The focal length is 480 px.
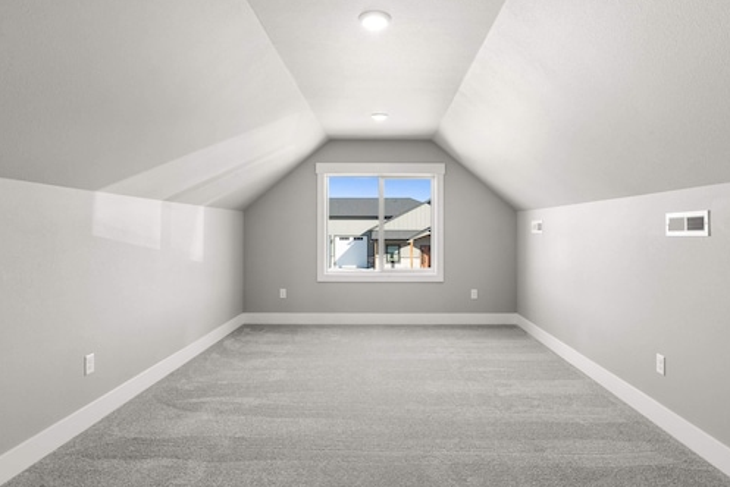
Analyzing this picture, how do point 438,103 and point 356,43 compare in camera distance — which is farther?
point 438,103

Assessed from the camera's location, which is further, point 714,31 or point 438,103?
point 438,103

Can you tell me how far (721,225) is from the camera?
2292 mm

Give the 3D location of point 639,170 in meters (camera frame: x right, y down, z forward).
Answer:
(1.59, -0.42, 2.73)

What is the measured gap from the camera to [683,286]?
2.60 m

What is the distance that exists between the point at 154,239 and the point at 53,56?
2.20 metres

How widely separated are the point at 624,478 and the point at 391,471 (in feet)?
3.52

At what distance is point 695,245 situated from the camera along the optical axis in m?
2.50

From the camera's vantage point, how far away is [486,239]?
5845 mm

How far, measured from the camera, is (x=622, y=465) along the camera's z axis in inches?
92.4

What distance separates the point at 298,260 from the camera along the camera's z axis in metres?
5.93

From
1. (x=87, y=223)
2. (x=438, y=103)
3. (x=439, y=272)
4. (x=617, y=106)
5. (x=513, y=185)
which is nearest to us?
(x=617, y=106)

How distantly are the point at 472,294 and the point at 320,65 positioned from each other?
3.66 metres

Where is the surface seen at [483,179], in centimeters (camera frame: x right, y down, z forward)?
(141, -76, 564)

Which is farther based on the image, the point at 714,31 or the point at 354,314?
the point at 354,314

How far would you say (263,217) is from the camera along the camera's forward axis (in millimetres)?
5927

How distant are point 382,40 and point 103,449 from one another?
266cm

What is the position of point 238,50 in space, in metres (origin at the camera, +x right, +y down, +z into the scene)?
(-0.67, -1.03, 2.56)

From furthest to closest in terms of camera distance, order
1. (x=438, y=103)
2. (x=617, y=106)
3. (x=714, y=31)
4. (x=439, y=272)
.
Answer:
(x=439, y=272), (x=438, y=103), (x=617, y=106), (x=714, y=31)

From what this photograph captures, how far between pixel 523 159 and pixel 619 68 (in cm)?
193

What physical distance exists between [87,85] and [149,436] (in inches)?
74.6

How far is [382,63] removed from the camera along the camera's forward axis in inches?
120

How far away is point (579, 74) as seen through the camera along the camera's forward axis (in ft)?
7.49
